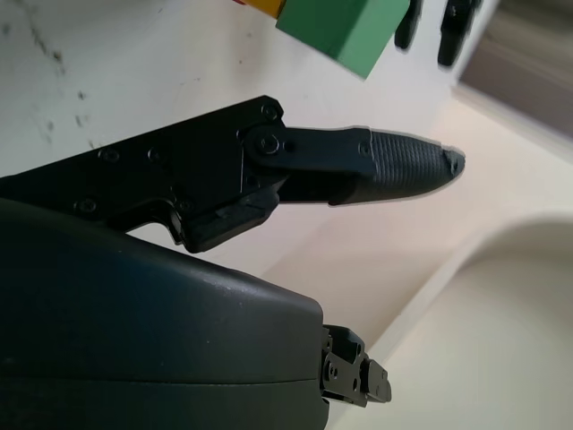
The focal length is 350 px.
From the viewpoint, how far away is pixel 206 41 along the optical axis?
270mm

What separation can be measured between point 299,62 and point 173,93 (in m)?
0.140

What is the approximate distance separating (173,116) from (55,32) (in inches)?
3.90

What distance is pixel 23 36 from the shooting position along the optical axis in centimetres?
19.2

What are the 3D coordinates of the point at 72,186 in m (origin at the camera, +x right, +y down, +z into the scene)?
(-0.044, -0.006, 0.070)

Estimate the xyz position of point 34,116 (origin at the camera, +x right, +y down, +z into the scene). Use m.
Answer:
(-0.163, -0.062, 0.218)

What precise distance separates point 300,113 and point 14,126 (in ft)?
0.887

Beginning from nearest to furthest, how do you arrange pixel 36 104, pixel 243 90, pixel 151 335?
pixel 151 335, pixel 36 104, pixel 243 90

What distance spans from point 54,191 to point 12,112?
0.195 meters

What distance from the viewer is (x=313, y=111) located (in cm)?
42.4

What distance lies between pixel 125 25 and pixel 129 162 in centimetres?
20.0

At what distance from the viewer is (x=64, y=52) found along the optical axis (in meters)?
0.209

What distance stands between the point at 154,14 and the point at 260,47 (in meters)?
0.101

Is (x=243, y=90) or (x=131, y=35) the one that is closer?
(x=131, y=35)

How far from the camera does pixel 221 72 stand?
297 mm

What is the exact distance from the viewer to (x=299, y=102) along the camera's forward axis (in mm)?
394

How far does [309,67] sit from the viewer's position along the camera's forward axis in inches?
14.55

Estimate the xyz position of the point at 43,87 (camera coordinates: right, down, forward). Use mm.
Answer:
(-153, -78, 212)

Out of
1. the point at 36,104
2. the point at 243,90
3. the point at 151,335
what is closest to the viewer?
the point at 151,335

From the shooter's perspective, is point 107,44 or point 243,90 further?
point 243,90

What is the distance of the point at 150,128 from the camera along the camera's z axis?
28.2 cm

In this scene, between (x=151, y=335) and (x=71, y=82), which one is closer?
(x=151, y=335)

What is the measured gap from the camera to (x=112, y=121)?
0.256m
